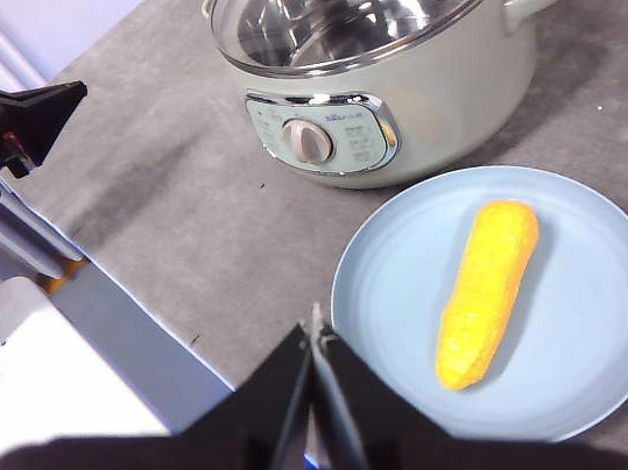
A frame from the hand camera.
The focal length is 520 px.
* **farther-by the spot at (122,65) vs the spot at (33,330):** 24.2 centimetres
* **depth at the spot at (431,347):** 34.3 centimetres
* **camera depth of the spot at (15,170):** 43.5 centimetres
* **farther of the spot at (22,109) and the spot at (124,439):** The spot at (22,109)
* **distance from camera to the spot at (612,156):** 38.3 centimetres
